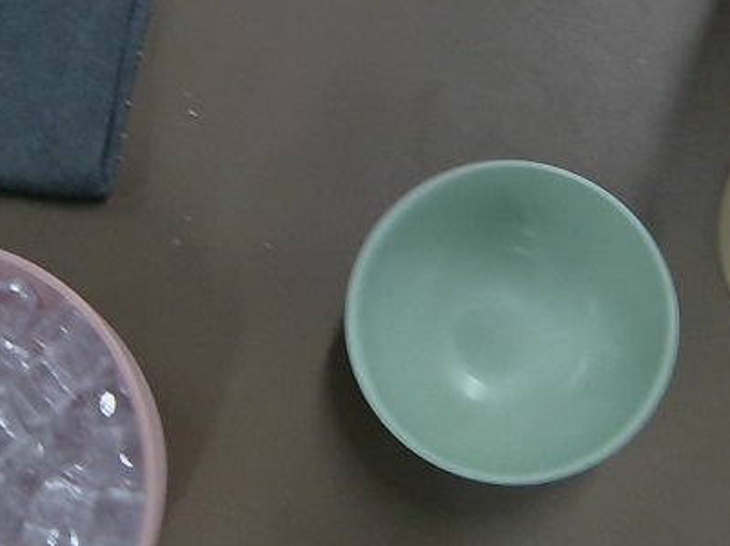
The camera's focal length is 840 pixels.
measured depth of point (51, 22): 44cm
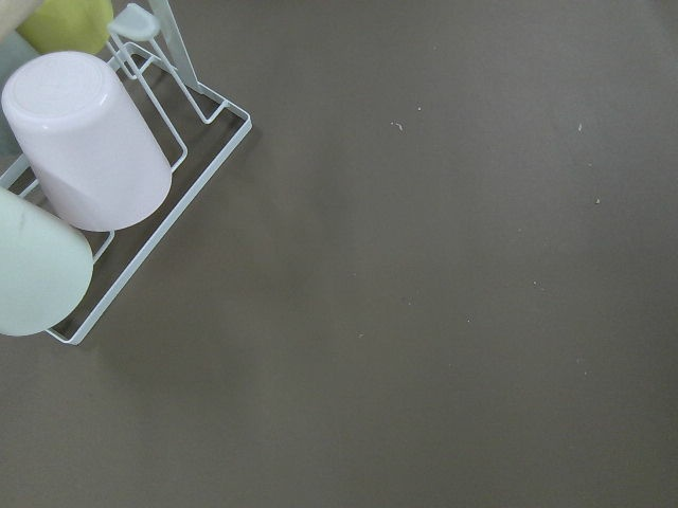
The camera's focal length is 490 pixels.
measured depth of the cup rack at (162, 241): 39cm
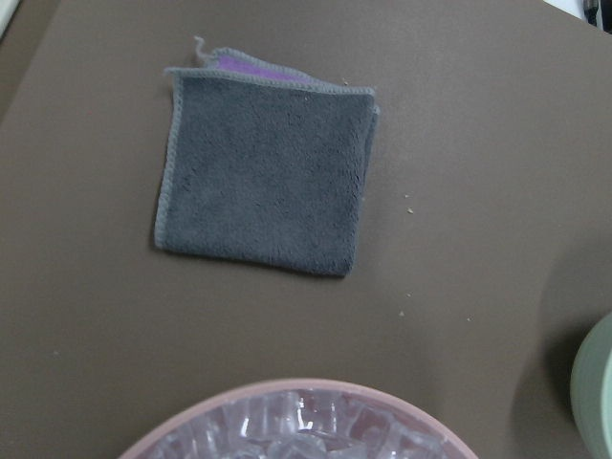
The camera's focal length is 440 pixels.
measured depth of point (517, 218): 31cm
